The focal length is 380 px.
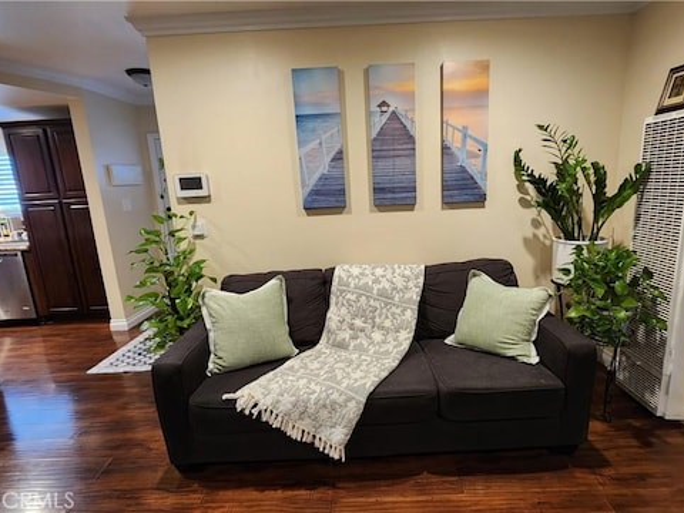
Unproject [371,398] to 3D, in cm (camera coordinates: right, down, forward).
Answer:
(14, 68, 183)

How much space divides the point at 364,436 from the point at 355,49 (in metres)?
2.28

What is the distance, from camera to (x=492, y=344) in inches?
80.5

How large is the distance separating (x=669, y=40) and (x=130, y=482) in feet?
12.2

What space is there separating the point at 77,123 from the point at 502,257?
4077mm

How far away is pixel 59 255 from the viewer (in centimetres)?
438

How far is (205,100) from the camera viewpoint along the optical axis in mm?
2560

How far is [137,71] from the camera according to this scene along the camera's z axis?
3.22 metres

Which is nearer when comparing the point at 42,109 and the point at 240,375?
the point at 240,375

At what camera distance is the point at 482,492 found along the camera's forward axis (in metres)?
1.72

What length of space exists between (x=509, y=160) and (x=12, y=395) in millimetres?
4004

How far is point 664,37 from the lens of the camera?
206 cm

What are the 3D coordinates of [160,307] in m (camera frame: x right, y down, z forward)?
(-1.14, 0.32, 2.47)

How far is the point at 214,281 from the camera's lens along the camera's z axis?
8.95 ft

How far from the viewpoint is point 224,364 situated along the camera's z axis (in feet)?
6.89

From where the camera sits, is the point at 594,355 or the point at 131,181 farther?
the point at 131,181

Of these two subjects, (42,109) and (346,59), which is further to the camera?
(42,109)

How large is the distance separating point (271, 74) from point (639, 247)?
251 cm

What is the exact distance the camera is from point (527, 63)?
239 centimetres

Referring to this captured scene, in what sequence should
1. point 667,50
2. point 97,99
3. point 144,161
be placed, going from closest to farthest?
1. point 667,50
2. point 97,99
3. point 144,161

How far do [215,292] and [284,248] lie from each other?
630 millimetres

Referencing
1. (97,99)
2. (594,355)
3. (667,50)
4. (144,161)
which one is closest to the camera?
(594,355)

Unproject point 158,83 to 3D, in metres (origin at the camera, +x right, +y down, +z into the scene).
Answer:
(-1.18, -1.12, 2.54)
